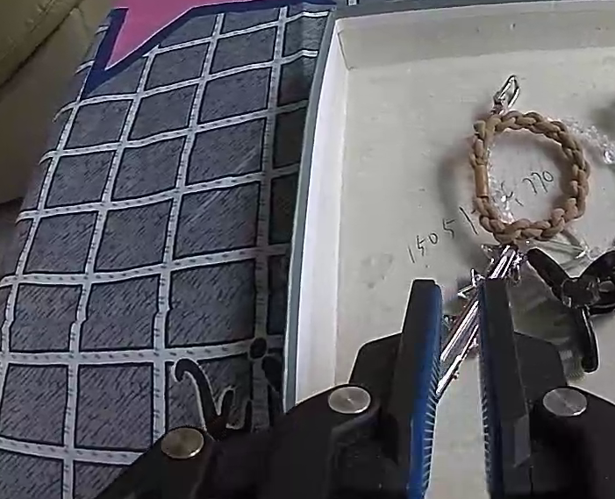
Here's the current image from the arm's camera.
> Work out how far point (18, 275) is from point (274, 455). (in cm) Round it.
21 centimeters
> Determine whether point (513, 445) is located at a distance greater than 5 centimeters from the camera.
yes
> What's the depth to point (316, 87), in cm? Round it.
20 centimeters
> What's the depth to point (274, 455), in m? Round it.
0.08 meters
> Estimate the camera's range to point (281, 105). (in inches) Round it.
10 inches
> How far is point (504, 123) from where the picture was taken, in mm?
193 millimeters
